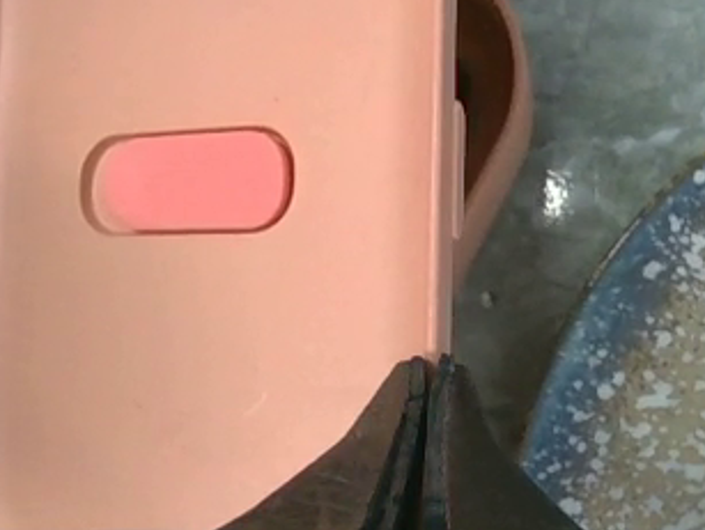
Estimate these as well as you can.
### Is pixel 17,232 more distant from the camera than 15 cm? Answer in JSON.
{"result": true}

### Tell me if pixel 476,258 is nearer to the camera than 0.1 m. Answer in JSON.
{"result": false}

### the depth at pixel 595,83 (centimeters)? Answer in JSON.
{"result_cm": 24.4}

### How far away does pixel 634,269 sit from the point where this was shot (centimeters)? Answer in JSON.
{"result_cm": 22.0}

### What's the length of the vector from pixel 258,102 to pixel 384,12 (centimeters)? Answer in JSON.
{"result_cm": 2.8}

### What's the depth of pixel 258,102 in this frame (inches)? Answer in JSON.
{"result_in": 6.5}

